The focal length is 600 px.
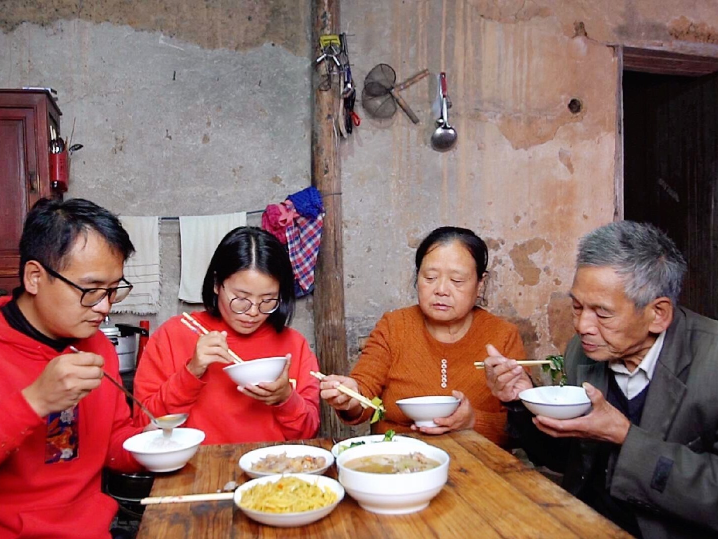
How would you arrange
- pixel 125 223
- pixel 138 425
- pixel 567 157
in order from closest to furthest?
pixel 138 425 → pixel 125 223 → pixel 567 157

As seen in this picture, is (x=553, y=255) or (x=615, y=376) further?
(x=553, y=255)

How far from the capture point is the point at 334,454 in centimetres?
177

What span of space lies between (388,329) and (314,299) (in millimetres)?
1635

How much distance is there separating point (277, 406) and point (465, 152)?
2935 mm

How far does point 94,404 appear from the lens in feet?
6.18

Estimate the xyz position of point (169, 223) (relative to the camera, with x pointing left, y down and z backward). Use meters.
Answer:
(1.33, -0.33, -4.18)

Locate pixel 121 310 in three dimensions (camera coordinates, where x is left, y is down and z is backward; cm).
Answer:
(162, 28, -406)

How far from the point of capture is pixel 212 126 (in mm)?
4217

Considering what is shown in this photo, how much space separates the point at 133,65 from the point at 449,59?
228 cm

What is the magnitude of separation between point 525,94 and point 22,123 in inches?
139

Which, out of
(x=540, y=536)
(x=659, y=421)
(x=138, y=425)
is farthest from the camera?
(x=138, y=425)

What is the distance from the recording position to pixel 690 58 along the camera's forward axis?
16.7 ft

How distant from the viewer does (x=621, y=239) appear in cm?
186

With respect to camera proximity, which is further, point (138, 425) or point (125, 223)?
point (125, 223)

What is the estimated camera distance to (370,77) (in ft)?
14.1

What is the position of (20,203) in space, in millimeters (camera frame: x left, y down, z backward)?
(2051, -402, -3587)

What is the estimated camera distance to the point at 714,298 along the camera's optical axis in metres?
5.44

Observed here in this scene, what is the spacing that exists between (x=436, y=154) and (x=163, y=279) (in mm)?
2188

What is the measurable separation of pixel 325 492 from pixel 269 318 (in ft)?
3.80

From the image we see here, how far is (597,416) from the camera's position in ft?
5.50

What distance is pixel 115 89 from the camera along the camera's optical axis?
13.4ft
